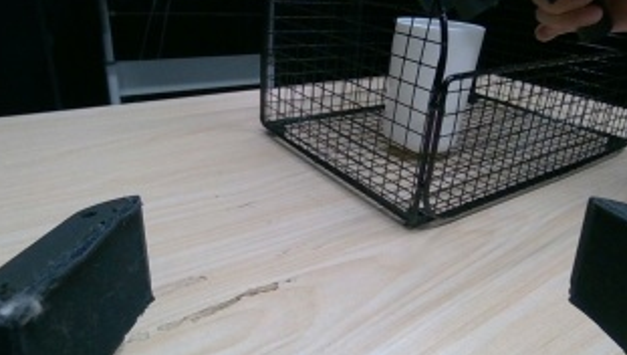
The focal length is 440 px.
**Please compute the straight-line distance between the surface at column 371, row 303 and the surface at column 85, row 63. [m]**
1.756 m.

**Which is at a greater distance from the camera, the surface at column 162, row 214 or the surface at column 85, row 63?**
The surface at column 85, row 63.

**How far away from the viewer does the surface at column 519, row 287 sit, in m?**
0.232 m.

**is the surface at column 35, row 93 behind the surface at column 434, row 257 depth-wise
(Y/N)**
Y.

